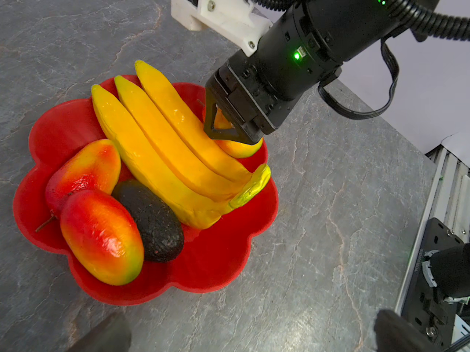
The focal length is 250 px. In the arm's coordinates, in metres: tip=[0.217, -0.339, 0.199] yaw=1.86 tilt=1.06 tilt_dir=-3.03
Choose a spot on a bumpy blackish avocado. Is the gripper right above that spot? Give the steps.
Bumpy blackish avocado: pixel (158, 223)
Where the gripper would land: (186, 345)
Gap right in the image ≈ -0.043 m
Gap up in the image ≈ 0.091 m
Image right, in the arm's axes = (cos(yaw), sin(yaw)) = (cos(1.86), sin(1.86)) = (-0.285, 0.958)
Image up, in the arm's axes = (-sin(yaw), cos(yaw)) = (-0.958, -0.285)
Move = gap right × image right + gap up × image up = -0.043 × (-0.285, 0.958) + 0.091 × (-0.958, -0.285) = (-0.075, -0.067) m
New position = tip + move = (0.217, -0.339) + (-0.075, -0.067) = (0.142, -0.406) m
Distance to move = √((-0.075)² + (-0.067)²) = 0.101 m
Lined up (within 0.02 m)? 0.101 ≥ 0.02, so no
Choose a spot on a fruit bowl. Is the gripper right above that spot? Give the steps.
Fruit bowl: pixel (210, 263)
Where the gripper would land: (186, 345)
Gap right in the image ≈ 0.012 m
Gap up in the image ≈ 0.066 m
Image right, in the arm's axes = (cos(yaw), sin(yaw)) = (cos(1.86), sin(1.86)) = (-0.285, 0.958)
Image up, in the arm's axes = (-sin(yaw), cos(yaw)) = (-0.958, -0.285)
Move = gap right × image right + gap up × image up = 0.012 × (-0.285, 0.958) + 0.066 × (-0.958, -0.285) = (-0.067, -0.007) m
New position = tip + move = (0.217, -0.339) + (-0.067, -0.007) = (0.150, -0.346) m
Distance to move = √((-0.067)² + (-0.007)²) = 0.067 m
Lined up (within 0.02 m)? 0.067 ≥ 0.02, so no
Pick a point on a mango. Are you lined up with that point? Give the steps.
Mango: pixel (97, 225)
Where the gripper would land: (186, 345)
Gap right in the image ≈ -0.086 m
Gap up in the image ≈ 0.073 m
Image right, in the arm's axes = (cos(yaw), sin(yaw)) = (cos(1.86), sin(1.86)) = (-0.285, 0.958)
Image up, in the arm's axes = (-sin(yaw), cos(yaw)) = (-0.958, -0.285)
Move = gap right × image right + gap up × image up = -0.086 × (-0.285, 0.958) + 0.073 × (-0.958, -0.285) = (-0.045, -0.103) m
New position = tip + move = (0.217, -0.339) + (-0.045, -0.103) = (0.172, -0.442) m
Distance to move = √((-0.045)² + (-0.103)²) = 0.112 m
Lined up (within 0.02 m)? 0.112 ≥ 0.02, so no
